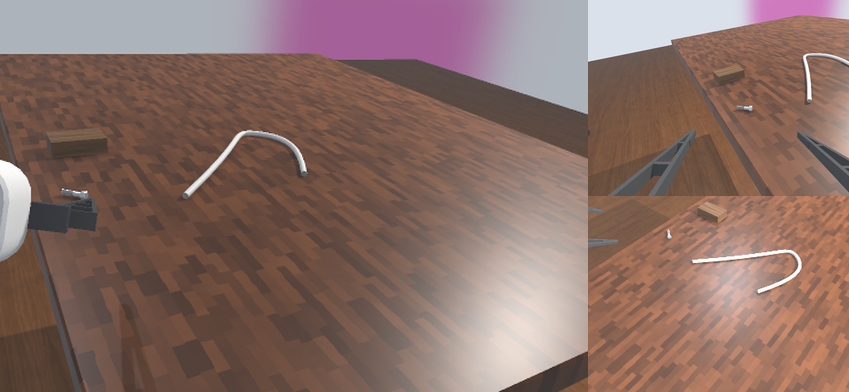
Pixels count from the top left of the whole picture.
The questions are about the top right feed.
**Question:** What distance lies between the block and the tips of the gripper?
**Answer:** I estimate 23 cm.

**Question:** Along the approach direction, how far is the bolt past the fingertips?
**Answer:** Still 13 cm.

